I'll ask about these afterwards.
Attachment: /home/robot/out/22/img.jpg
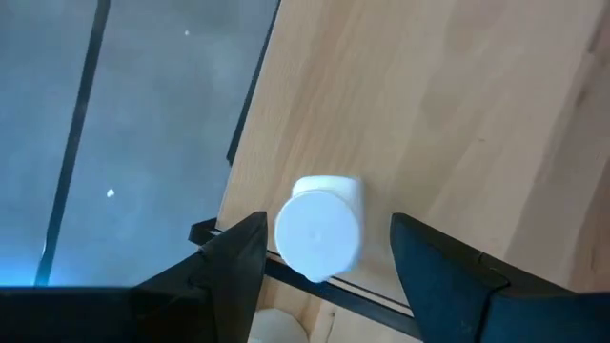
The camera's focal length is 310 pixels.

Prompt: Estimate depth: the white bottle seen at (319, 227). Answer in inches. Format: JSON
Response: {"result_in": 5.2}

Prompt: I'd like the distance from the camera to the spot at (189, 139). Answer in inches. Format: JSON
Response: {"result_in": 44.5}

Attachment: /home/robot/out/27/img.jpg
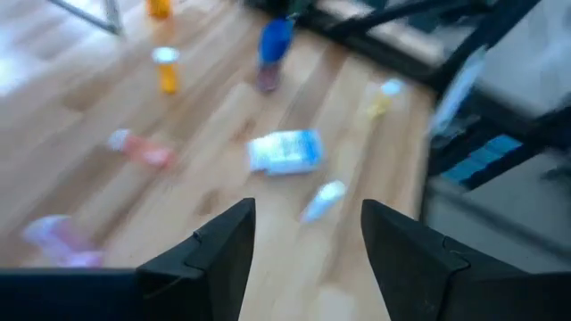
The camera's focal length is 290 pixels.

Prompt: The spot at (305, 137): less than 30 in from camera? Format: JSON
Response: {"result": true}

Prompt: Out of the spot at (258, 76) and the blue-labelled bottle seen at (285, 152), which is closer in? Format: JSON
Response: {"result": "blue-labelled bottle seen at (285, 152)"}

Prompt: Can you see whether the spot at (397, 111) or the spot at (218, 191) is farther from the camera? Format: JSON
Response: {"result": "spot at (397, 111)"}

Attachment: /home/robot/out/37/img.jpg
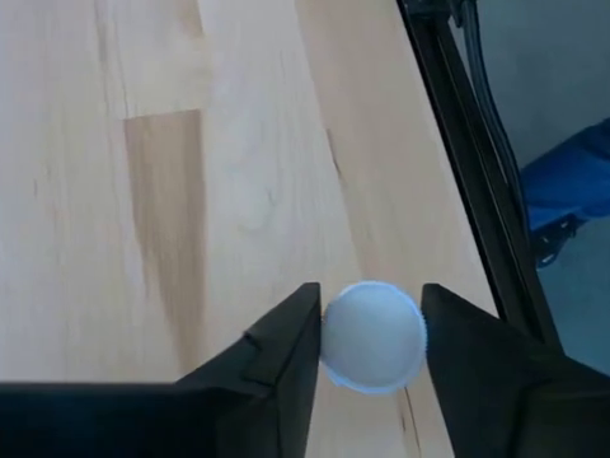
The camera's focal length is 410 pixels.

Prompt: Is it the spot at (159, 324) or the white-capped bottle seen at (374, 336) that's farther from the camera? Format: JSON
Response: {"result": "spot at (159, 324)"}

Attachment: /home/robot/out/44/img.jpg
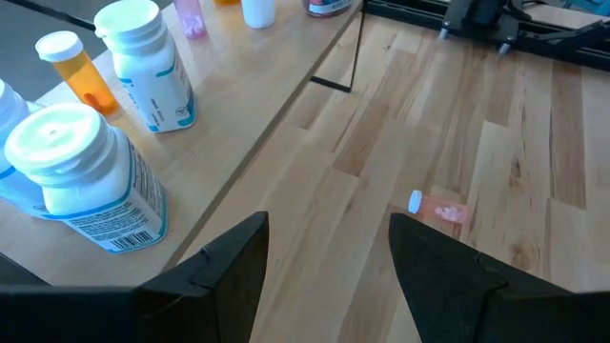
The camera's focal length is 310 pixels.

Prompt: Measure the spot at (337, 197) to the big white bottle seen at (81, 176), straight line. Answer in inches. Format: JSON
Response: {"result_in": 11.1}

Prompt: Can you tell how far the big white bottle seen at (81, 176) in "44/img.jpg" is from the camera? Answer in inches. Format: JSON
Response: {"result_in": 5.5}

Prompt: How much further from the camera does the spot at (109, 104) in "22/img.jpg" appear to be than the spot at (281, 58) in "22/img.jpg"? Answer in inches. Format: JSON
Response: {"result_in": 38.9}

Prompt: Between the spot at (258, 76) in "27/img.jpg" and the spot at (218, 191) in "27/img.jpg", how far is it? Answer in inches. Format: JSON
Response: {"result_in": 8.5}

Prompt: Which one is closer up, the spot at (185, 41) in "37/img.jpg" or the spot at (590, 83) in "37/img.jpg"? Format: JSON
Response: {"result": "spot at (185, 41) in \"37/img.jpg\""}

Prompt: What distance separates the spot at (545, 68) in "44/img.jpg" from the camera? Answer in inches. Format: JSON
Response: {"result_in": 20.4}

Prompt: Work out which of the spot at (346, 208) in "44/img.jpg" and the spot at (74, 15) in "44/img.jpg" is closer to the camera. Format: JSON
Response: {"result": "spot at (346, 208) in \"44/img.jpg\""}

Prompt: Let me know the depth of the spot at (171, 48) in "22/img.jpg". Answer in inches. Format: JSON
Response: {"result_in": 44.6}

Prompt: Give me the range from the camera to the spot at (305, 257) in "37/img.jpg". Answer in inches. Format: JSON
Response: {"result_in": 6.7}

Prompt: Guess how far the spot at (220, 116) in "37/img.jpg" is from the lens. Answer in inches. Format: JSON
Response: {"result_in": 7.2}

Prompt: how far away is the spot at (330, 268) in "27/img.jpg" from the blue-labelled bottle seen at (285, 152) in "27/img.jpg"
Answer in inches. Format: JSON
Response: {"result_in": 5.8}

